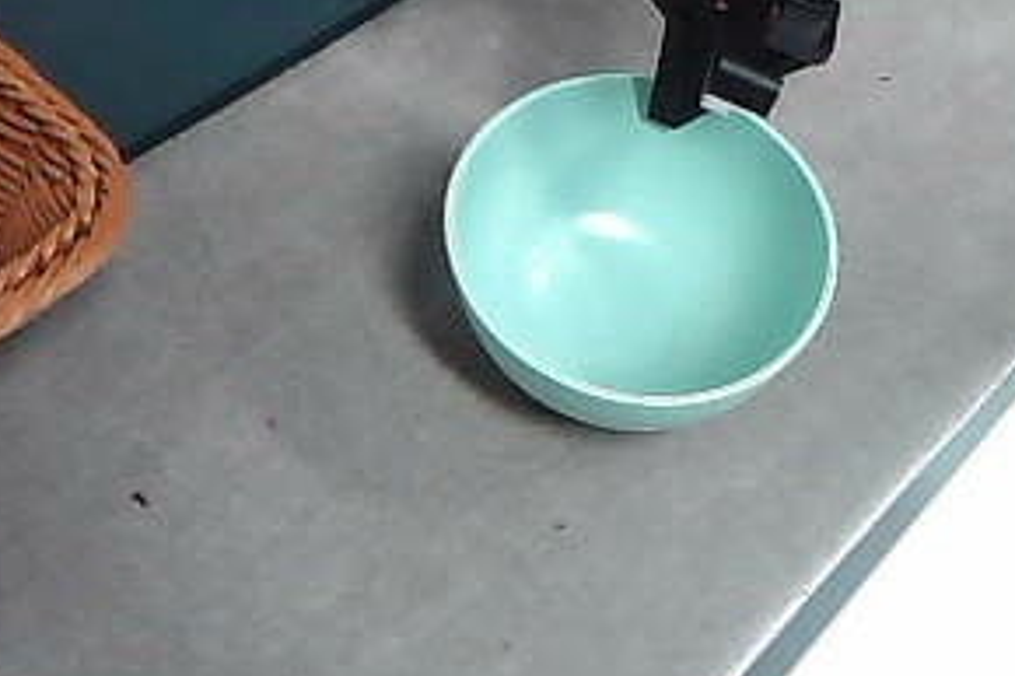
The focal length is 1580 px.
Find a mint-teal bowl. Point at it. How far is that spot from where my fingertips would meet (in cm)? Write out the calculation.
Where the fingertips would meet: pixel (598, 545), depth ≈ 12.3 cm
Mint-teal bowl: pixel (642, 267), depth ≈ 53.4 cm
Ahead = object depth - fingertip depth = 53.4 - 12.3 = 41.1 cm
Right of the fingertips ≈ 1.8 cm
Down from the fingertips ≈ 0.6 cm
Straight-line distance = √(ahead² + right² + down²) = √(41.1² + 1.8² + 0.6²) = 41.1 cm
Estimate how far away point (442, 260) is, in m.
0.528
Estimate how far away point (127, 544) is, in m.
0.446
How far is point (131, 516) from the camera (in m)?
0.452
